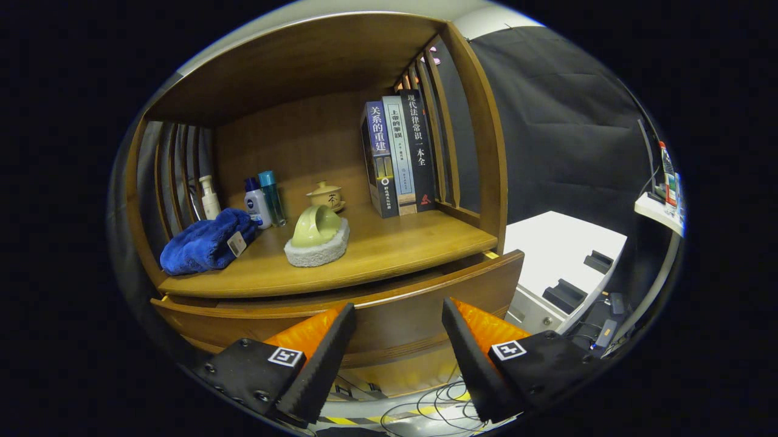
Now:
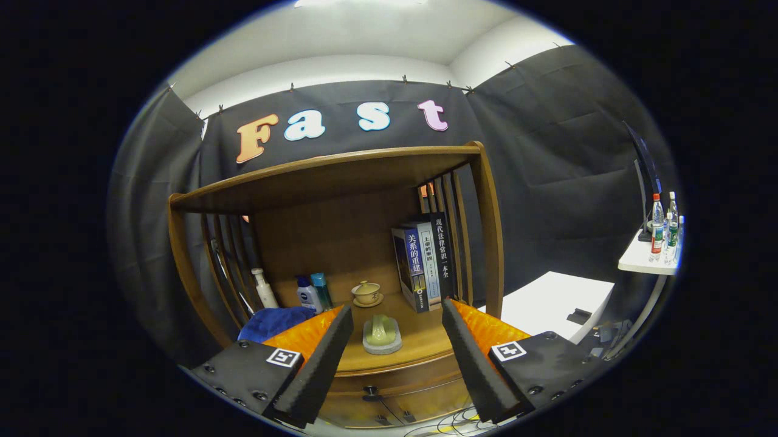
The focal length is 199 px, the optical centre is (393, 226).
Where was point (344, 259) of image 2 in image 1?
[302, 162]
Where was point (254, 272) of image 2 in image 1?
[201, 179]
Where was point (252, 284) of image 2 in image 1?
[198, 196]
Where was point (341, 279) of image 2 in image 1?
[298, 184]
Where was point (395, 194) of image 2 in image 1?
[369, 94]
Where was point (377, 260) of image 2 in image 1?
[343, 161]
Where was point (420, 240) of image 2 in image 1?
[386, 113]
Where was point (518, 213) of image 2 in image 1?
[516, 150]
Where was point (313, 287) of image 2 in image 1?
[261, 190]
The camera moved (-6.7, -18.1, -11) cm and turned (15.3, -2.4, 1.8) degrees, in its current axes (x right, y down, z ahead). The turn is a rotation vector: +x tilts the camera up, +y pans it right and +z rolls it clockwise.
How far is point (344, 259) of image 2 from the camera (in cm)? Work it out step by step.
Match in image 1: (302, 162)
Lens distortion: too large to triangulate
Depth ~ 62.2 cm
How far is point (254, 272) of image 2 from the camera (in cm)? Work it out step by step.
Match in image 1: (201, 179)
Lens distortion: too large to triangulate
Depth ~ 44.8 cm
